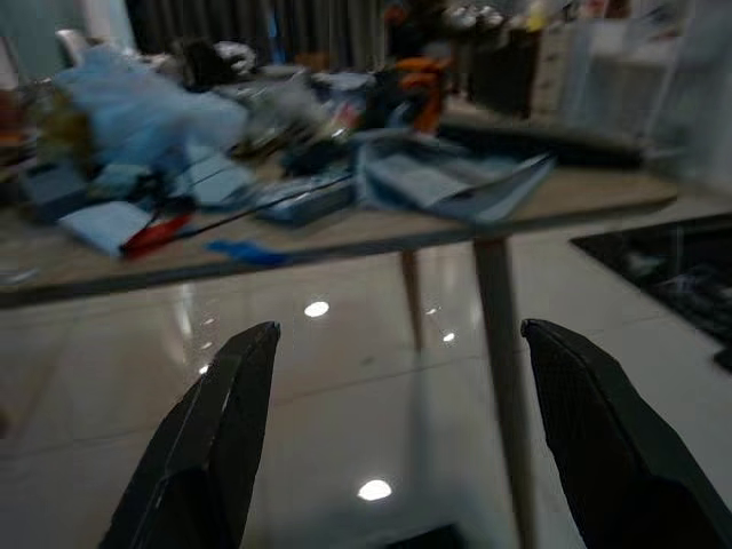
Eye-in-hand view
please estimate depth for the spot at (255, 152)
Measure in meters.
0.536m
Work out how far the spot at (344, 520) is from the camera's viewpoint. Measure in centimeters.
86.0cm
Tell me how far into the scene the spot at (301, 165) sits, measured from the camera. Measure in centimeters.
47.5cm
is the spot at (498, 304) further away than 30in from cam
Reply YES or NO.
NO
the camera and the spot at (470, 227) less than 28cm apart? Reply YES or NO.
NO
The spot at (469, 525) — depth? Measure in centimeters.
83.8cm
